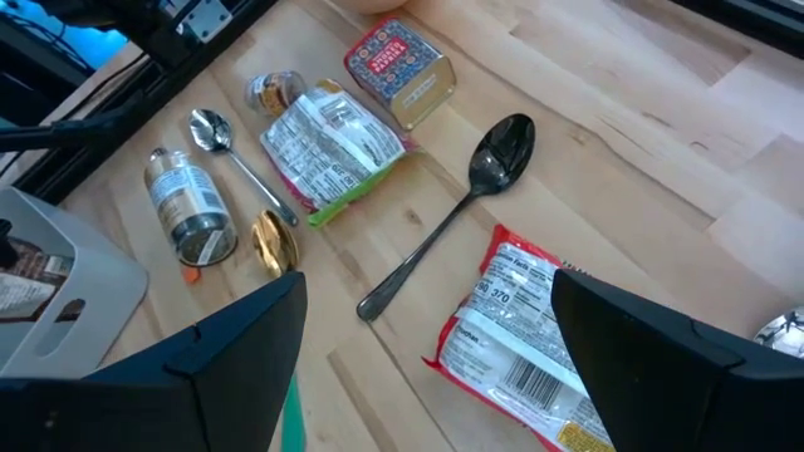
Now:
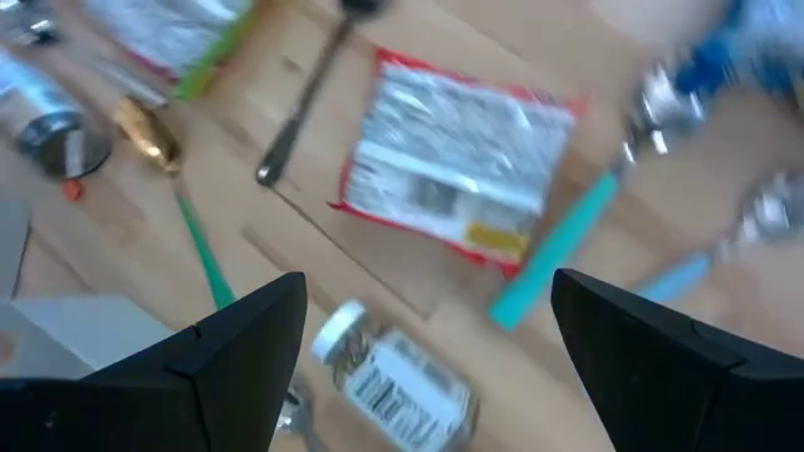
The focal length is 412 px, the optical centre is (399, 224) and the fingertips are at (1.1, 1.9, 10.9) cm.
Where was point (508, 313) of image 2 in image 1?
out of view
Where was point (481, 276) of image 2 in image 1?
out of view
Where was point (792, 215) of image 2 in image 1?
out of view
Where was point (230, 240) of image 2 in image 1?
[315, 360]
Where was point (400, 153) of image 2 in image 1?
[507, 331]
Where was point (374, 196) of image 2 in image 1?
[472, 367]
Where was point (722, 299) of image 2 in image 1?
out of view
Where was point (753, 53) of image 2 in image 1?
out of view
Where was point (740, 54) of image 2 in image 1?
out of view
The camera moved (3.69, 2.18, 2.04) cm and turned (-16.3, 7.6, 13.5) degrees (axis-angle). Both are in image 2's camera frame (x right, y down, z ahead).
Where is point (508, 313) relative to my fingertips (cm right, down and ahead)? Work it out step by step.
Match in image 1: out of view, so can't triangulate
Estimated depth ~ 25.1 cm
Right of the camera = (x - centre x) * depth / focal length = (508 - 399) * 25.1 / 412 = 6.6 cm
Down from the camera = (y - centre y) * depth / focal length = (313 - 224) * 25.1 / 412 = 5.4 cm
Offset = (right, down, depth) - fingertips = (6.6, 5.4, 25.1) - (1.1, 1.9, 10.9) = (5.5, 3.5, 14.2) cm
Between the fingers? no
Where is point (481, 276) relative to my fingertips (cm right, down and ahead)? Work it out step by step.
Match in image 1: out of view, so can't triangulate
Estimated depth ~ 26.7 cm
Right of the camera = (x - centre x) * depth / focal length = (481 - 399) * 26.7 / 412 = 5.3 cm
Down from the camera = (y - centre y) * depth / focal length = (276 - 224) * 26.7 / 412 = 3.4 cm
Offset = (right, down, depth) - fingertips = (5.3, 3.4, 26.7) - (1.1, 1.9, 10.9) = (4.2, 1.5, 15.8) cm
Between the fingers? no
